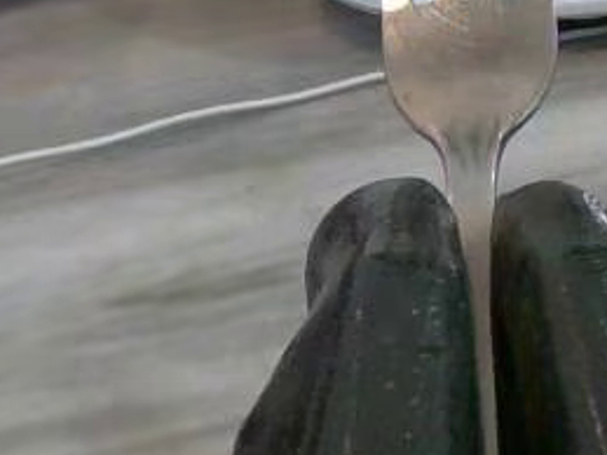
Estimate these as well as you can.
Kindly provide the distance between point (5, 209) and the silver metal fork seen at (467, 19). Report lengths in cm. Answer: 20.8cm
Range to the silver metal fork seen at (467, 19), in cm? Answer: 12.2cm
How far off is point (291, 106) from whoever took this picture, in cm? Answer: 33.6cm
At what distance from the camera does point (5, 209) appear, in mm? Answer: 296mm
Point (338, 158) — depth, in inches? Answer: 11.8in
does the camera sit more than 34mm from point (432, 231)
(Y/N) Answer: Y
